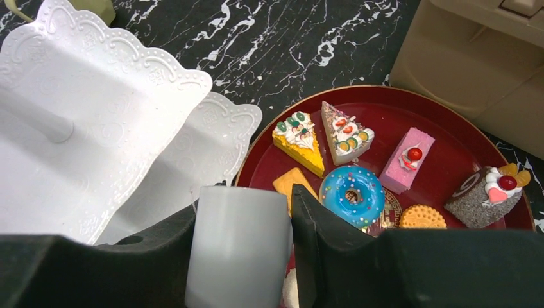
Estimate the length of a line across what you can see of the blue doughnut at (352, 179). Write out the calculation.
Physical span ≈ 6.5 cm
Opposite edges: (327, 175), (381, 211)
Apparent span = √((381 − 327)² + (211 − 175)²) = 65 px
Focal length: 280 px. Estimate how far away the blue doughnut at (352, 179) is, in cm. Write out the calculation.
Distance from the camera = focal length × physical span / apparent span = 280 × 6.5 / 65 = 28.0 cm
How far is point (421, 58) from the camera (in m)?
0.282
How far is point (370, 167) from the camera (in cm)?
32.1
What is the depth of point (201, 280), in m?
0.081
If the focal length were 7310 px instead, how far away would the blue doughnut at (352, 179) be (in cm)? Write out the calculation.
Distance from the camera = focal length × physical span / apparent span = 7310 × 6.5 / 65 = 731.0 cm
